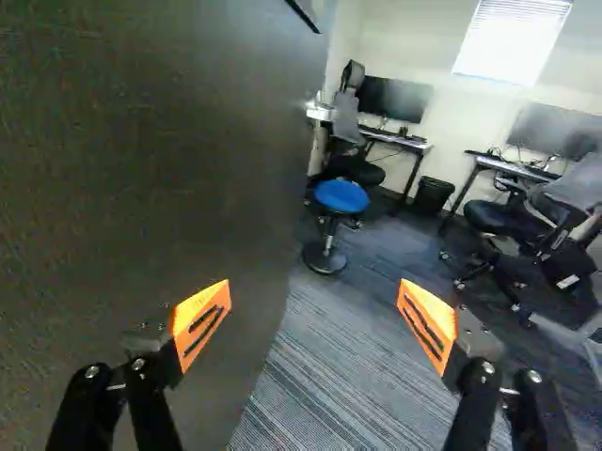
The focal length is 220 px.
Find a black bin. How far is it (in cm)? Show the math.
Pixel: (433, 194)
Edge pixels: (416, 193), (445, 202)
Size in pixels = sqrt((445 - 416)^2 + (202 - 193)^2) = 30 px
Real size ≈ 33.1 cm
Distance from the camera = focal length * real size / size in pixels = 220 * 33.1 / 30 = 242.7 cm
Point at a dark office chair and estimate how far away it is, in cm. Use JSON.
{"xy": [508, 218], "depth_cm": 144.0}
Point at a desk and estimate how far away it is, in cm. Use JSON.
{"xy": [400, 141], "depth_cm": 222.3}
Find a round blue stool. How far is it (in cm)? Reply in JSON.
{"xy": [340, 197], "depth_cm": 124.8}
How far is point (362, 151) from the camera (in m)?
2.192
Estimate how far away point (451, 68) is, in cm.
214.2
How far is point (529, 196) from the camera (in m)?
1.532
